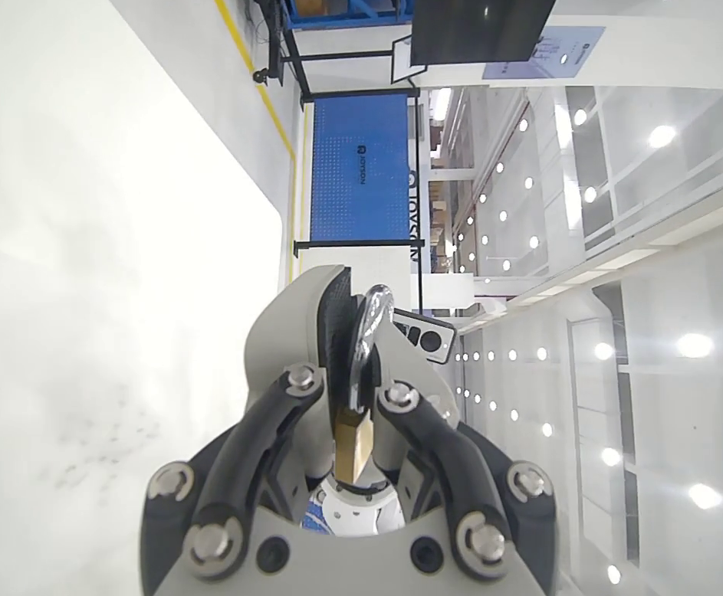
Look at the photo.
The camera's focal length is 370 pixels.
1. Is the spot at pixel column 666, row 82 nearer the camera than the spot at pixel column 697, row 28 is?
no
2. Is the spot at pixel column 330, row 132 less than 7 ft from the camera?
no
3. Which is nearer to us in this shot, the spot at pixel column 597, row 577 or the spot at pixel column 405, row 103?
the spot at pixel column 405, row 103
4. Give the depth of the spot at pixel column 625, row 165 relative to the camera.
about 17.4 ft
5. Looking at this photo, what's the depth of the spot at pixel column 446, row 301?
about 20.2 ft
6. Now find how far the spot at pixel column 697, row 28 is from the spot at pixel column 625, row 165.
about 9.9 ft
